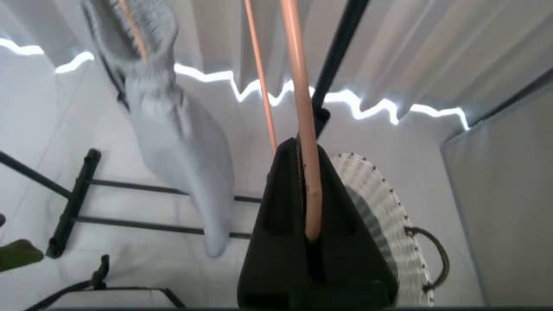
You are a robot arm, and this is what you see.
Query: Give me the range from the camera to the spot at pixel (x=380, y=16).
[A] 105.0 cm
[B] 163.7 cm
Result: A
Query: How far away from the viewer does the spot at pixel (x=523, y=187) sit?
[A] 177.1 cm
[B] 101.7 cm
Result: B
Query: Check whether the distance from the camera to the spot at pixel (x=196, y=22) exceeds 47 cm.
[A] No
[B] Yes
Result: B
